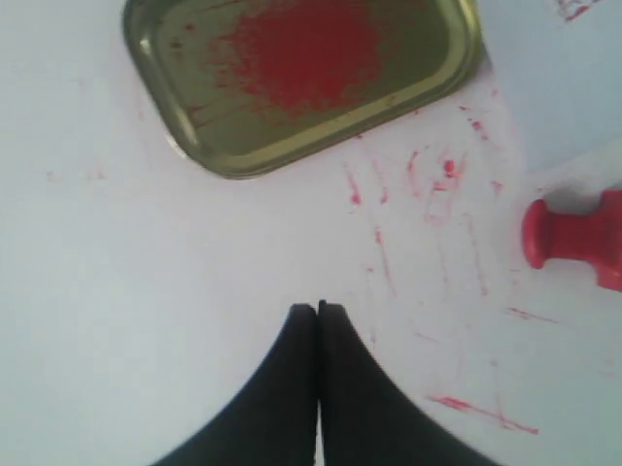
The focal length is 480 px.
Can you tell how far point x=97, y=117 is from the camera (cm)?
about 18.6 centimeters

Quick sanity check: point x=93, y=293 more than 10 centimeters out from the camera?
yes

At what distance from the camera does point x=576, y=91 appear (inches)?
about 8.2 inches

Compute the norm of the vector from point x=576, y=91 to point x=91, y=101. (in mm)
about 201 millimeters

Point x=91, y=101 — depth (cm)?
about 18.6 centimeters

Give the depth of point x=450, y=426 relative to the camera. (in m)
about 0.200 meters

